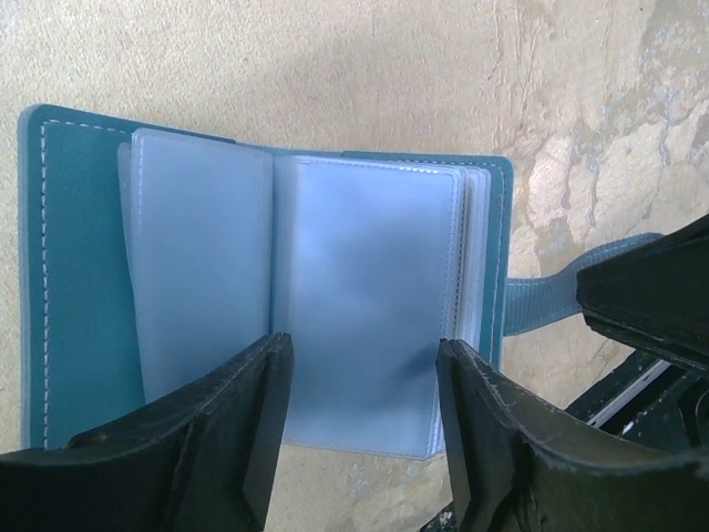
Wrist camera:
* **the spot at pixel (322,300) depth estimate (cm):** 15.6
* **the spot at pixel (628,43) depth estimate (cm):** 22.7
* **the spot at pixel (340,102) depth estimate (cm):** 17.5
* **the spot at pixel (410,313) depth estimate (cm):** 15.3
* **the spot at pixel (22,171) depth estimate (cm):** 12.1
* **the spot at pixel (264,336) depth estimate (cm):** 14.1
